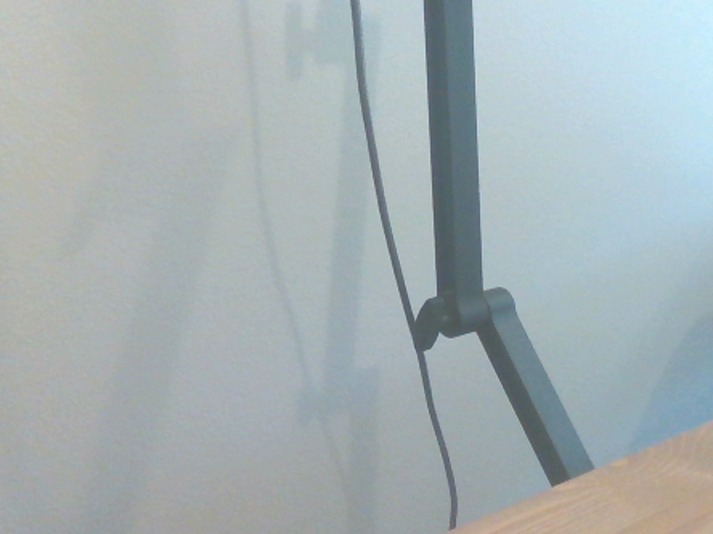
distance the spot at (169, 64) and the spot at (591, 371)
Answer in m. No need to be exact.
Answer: About 0.54 metres.
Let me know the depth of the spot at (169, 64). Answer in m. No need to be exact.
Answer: Looks like 0.59 metres.
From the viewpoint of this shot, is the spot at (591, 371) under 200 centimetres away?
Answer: yep
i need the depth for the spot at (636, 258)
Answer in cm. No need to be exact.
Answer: 92 centimetres from the camera.
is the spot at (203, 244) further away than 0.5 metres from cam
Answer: yep
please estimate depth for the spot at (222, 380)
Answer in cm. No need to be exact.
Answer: Somewhere near 69 centimetres.
